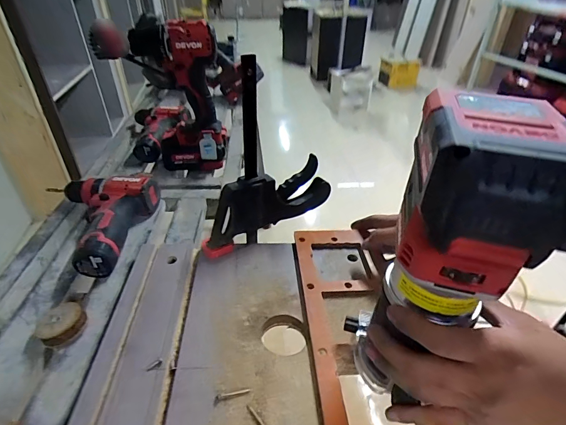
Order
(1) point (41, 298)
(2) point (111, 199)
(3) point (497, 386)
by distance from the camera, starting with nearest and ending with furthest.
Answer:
1. (3) point (497, 386)
2. (1) point (41, 298)
3. (2) point (111, 199)

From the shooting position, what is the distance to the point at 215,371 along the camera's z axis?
0.337 metres

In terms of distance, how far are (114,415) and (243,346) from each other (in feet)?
0.411

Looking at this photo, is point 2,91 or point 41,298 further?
point 2,91

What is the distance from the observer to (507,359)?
231 millimetres

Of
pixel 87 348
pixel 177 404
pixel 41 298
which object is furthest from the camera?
pixel 41 298

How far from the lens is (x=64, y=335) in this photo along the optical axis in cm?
36.7

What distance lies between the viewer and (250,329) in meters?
0.378

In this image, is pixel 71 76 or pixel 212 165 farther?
pixel 71 76

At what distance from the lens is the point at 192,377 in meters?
0.330

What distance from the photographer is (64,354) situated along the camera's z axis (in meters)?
0.363

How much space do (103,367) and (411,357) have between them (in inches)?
11.07

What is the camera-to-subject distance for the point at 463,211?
173 millimetres

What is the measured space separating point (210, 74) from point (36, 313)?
0.731 m

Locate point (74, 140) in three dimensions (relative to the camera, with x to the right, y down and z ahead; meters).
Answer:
(-1.331, -0.458, 2.230)

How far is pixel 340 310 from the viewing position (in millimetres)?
401

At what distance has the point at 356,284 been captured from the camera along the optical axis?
1.386 ft

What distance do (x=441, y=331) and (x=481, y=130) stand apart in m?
0.139

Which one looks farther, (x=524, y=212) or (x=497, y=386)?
(x=497, y=386)

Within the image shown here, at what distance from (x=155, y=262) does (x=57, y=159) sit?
1.483 m

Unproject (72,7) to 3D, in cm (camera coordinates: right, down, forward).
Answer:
(-103.1, -100.0, 170.7)

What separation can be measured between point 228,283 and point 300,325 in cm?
10.3

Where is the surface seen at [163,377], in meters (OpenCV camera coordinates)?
(-0.115, 0.158, 0.333)
